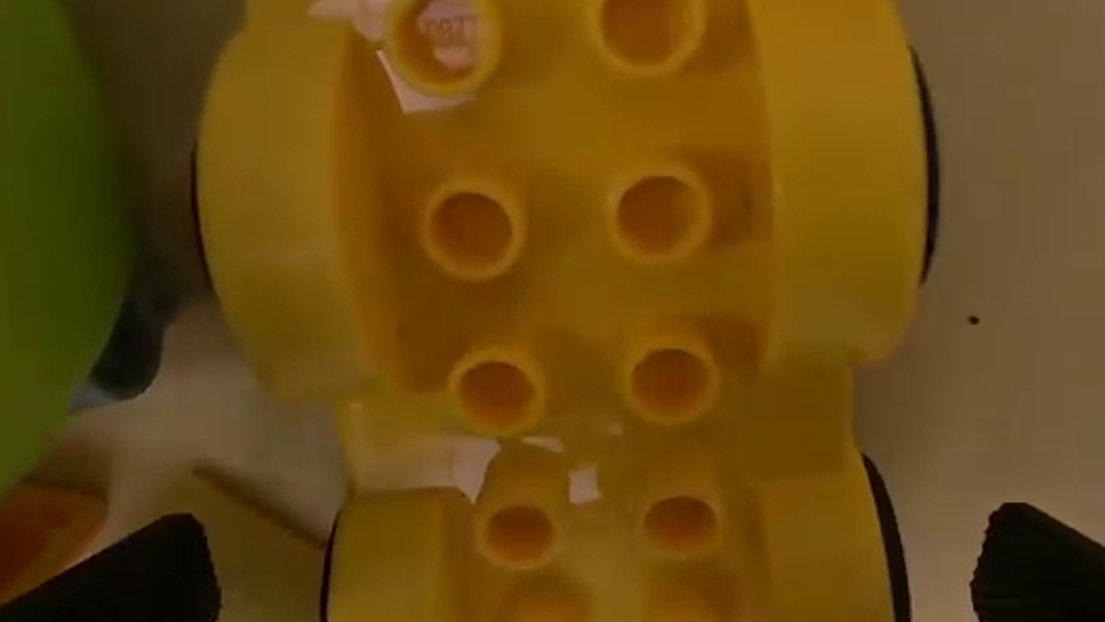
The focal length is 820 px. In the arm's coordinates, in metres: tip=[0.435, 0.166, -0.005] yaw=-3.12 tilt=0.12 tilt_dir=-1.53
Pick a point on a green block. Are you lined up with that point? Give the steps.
Green block: at (1, 191)
Spot straight below the gripper: (597, 555)
Offset right in the image ≈ -0.043 m
Offset up in the image ≈ 0.049 m
Image right, in the arm's axes = (cos(yaw), sin(yaw)) = (cos(-3.12), sin(-3.12)) = (-1.000, -0.022)
Image up, in the arm's axes = (-sin(yaw), cos(yaw)) = (0.022, -1.000)
Move = offset right * image right + offset up * image up = -0.043 * (-1.000, -0.022) + 0.049 * (0.022, -1.000) = (0.044, -0.048) m
Target = tip + move = (0.435, 0.166) + (0.044, -0.048) = (0.479, 0.118) m
Length of the move = sqrt(0.044^2 + (-0.048)^2) = 0.065 m
Lined up (within 0.02 m)? 0.065 >= 0.02, so no
